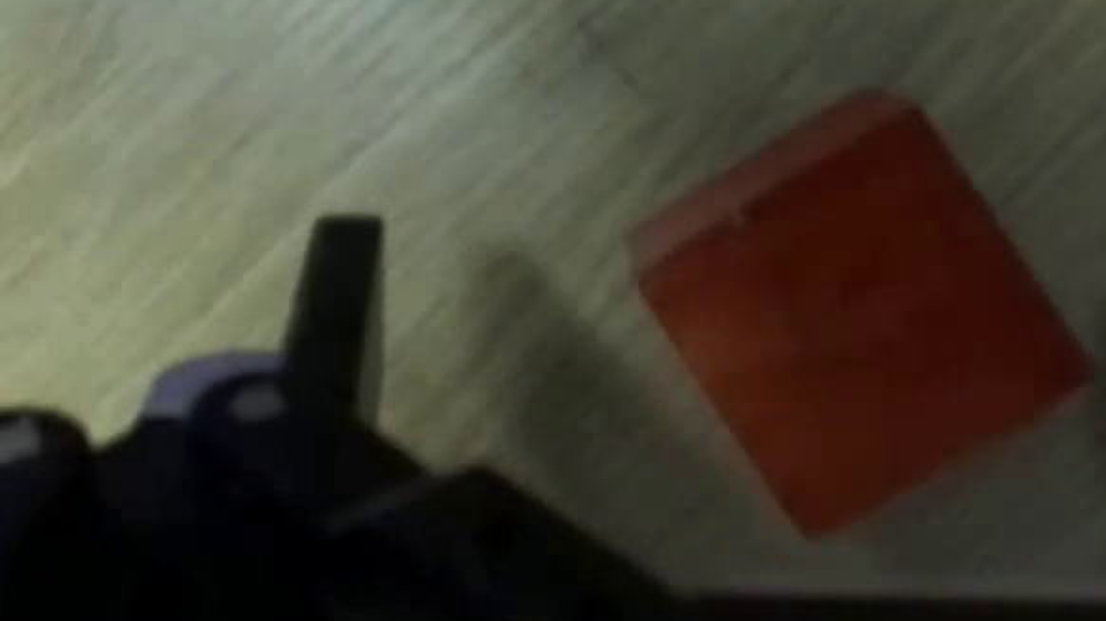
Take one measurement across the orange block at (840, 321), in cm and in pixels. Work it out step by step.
Actual span ≈ 3.9 cm
Edge pixels: (711, 405), (998, 220)
Span in pixels = √((998 - 711)² + (405 - 220)²) = 341 px
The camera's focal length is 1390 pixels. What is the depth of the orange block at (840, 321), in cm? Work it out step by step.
Distance from the camera = focal length · actual span / span in pixels = 1390 · 3.9 / 341 = 15.9 cm
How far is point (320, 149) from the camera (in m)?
0.205
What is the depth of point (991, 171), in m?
0.195
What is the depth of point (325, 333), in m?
0.134
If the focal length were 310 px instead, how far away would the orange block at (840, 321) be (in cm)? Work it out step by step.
Distance from the camera = focal length · actual span / span in pixels = 310 · 3.9 / 341 = 3.5 cm
